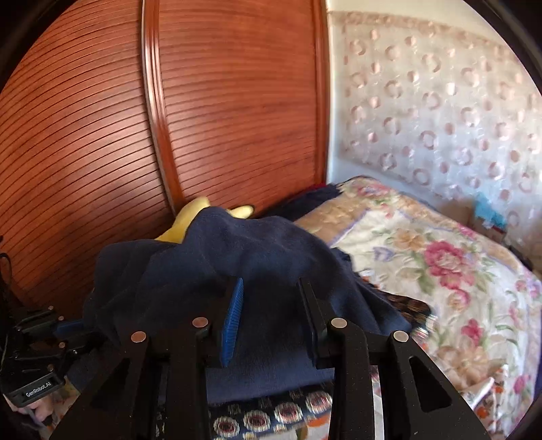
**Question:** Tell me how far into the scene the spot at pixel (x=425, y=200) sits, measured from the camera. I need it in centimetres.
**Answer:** 134.9 centimeters

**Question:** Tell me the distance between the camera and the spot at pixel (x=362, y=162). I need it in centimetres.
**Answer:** 166.7 centimeters

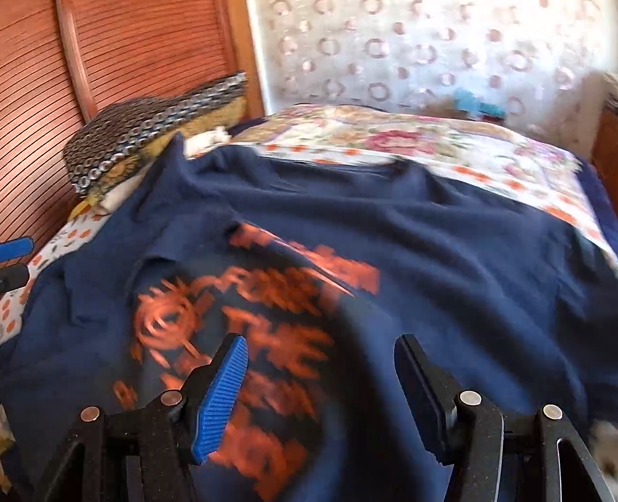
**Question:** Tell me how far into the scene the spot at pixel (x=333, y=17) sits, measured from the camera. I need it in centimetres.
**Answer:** 153.6 centimeters

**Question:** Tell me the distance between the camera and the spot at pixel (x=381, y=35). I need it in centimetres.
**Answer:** 150.2 centimeters

